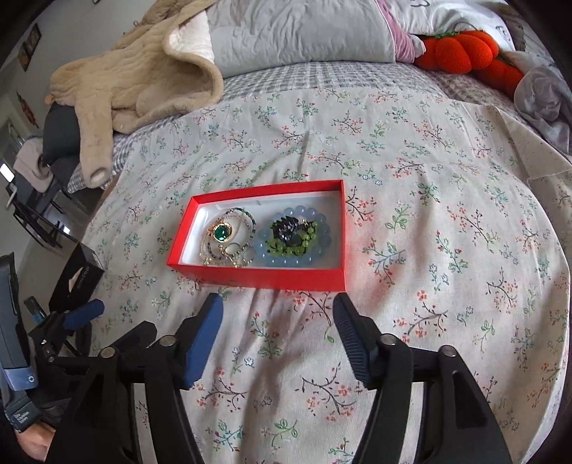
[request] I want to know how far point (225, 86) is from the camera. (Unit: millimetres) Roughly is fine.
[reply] 527 millimeters
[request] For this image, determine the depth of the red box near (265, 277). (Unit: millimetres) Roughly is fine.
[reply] 192 millimeters
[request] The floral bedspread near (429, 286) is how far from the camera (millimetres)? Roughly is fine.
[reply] 172 millimeters
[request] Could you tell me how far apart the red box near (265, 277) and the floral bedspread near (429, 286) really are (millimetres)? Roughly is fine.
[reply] 158 millimeters
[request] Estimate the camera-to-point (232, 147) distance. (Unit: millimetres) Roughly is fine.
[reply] 407 millimeters
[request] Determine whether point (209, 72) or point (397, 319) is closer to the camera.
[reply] Point (397, 319)
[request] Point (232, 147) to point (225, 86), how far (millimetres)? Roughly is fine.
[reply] 312 millimeters
